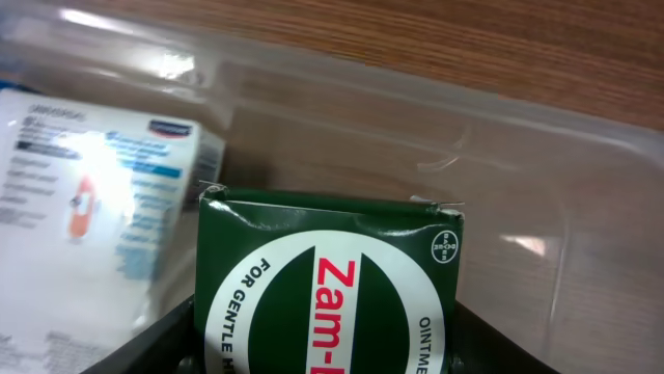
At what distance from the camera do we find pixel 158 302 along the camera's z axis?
0.123 meters

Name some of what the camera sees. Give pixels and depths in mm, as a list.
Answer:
- green Zam-Buk ointment box (327, 281): 72 mm
- white box (94, 197): 123 mm

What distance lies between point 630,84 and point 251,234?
209 mm

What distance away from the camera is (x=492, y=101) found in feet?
0.564

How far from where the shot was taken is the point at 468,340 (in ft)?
0.233

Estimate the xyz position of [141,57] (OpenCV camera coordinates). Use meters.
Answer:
(-0.097, -0.067, 0.173)

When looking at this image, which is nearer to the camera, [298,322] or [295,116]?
[298,322]

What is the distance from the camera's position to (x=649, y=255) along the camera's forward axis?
16.6 cm

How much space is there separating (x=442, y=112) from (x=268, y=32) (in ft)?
0.325

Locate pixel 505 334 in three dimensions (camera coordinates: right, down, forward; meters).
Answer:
(0.087, 0.072, 0.163)

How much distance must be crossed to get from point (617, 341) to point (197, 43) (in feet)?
0.846

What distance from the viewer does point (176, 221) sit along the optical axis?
0.410 feet

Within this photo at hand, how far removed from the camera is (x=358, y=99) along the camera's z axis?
0.563 ft

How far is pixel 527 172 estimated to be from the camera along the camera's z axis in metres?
0.169

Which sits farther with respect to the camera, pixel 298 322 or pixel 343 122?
pixel 343 122

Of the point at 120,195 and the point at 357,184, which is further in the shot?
the point at 357,184

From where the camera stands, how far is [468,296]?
165 millimetres

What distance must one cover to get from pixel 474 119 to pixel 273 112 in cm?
10.3
